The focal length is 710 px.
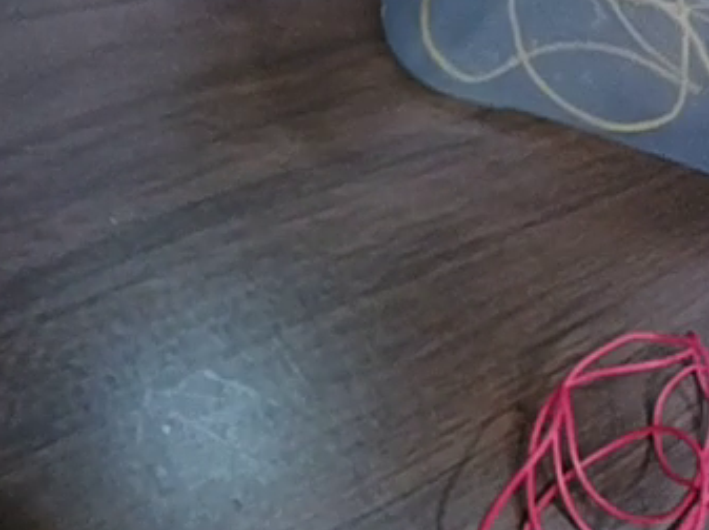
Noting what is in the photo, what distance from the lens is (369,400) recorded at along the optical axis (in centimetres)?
16.8

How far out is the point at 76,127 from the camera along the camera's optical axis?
0.541 feet

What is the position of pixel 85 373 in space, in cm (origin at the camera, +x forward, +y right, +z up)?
(14.7, -6.0, -2.3)

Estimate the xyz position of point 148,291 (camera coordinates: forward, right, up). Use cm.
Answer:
(15.8, -4.7, -0.5)

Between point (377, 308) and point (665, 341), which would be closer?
point (377, 308)

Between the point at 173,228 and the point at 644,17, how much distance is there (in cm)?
12.6

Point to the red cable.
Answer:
(617, 476)

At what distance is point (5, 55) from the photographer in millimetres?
164

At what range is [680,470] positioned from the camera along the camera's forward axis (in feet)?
0.641

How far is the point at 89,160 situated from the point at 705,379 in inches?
7.64

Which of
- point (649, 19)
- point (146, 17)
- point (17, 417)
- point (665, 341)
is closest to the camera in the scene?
point (17, 417)

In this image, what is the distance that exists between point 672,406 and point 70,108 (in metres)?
0.192

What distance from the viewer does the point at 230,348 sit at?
16.1cm

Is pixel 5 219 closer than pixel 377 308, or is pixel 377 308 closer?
pixel 5 219

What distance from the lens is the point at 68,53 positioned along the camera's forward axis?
0.559 ft

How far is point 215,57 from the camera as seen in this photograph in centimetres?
18.5

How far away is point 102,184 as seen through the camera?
0.533 ft

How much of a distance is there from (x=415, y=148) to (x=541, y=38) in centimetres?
4.7
